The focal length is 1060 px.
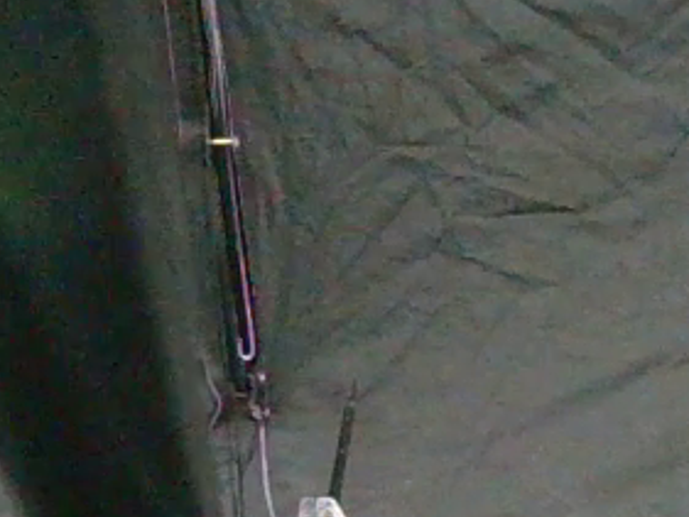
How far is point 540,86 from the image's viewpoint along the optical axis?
0.997 ft

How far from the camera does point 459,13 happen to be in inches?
12.26

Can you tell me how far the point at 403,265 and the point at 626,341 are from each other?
6.0 cm

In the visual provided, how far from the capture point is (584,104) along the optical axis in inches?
11.89

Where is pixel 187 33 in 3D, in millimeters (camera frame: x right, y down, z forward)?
(-43, -60, 297)

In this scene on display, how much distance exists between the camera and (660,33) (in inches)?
12.29

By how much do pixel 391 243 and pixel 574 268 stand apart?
48mm

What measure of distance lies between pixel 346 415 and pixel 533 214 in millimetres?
74

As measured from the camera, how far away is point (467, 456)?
25.7cm

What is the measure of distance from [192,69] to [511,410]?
125mm

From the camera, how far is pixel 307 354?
0.270 m

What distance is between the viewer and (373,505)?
0.251 metres

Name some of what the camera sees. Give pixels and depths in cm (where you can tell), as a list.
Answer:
- black underside (638, 236): 28.4 cm
- shaft (50, 285)

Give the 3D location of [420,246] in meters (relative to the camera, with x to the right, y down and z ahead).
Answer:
(0.020, -0.003, 0.282)

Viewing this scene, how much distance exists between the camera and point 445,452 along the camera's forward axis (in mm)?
258
